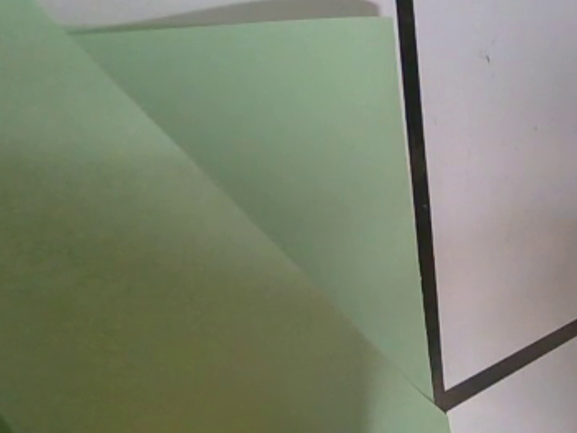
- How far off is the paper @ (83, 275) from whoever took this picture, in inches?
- Roughly 2.8 in from the viewpoint.
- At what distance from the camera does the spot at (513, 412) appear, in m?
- 0.126 m from the camera.
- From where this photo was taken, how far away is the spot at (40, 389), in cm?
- Approximately 7.0 cm.
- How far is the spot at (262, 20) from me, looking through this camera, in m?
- The spot at (262, 20) sits about 0.088 m away.
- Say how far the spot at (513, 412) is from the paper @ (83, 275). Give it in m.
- approx 0.093 m
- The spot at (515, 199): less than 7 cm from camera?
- No.
